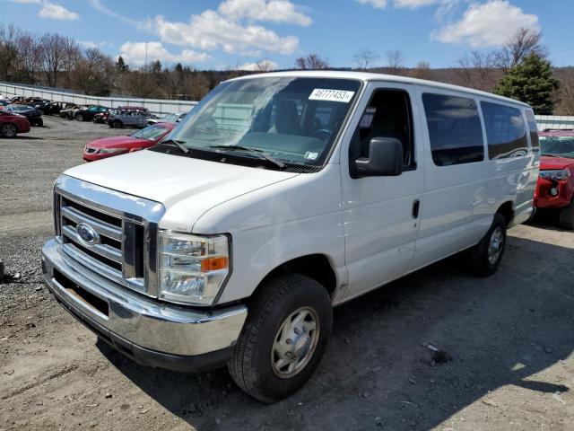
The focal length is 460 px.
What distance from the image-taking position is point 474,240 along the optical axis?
521 cm

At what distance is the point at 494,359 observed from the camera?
379cm

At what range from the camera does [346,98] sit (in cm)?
332

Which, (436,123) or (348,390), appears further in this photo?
(436,123)

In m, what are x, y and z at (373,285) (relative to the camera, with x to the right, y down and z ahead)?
(0.71, 0.57, 3.73)

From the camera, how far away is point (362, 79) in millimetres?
3434

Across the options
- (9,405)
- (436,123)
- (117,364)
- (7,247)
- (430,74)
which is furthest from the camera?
(430,74)

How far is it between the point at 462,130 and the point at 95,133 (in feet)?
99.8

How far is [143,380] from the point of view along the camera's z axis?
10.7 feet

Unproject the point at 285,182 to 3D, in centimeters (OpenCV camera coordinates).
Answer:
(-1, -20, 281)

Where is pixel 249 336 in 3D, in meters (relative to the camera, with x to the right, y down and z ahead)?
(-0.22, 0.72, 2.71)

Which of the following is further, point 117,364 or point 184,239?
point 117,364

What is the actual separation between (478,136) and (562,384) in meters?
2.54

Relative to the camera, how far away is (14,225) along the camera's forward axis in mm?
6699

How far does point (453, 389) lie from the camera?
3.34 meters

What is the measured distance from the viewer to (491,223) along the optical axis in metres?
5.38

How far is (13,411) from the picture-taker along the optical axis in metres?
2.84

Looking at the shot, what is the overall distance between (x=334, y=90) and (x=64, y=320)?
299 cm

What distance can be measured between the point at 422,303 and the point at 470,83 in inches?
2464

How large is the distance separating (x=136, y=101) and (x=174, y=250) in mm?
54599

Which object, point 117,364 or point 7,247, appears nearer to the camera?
point 117,364

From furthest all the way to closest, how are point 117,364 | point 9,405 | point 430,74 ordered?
point 430,74
point 117,364
point 9,405

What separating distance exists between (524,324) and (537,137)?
10.2ft
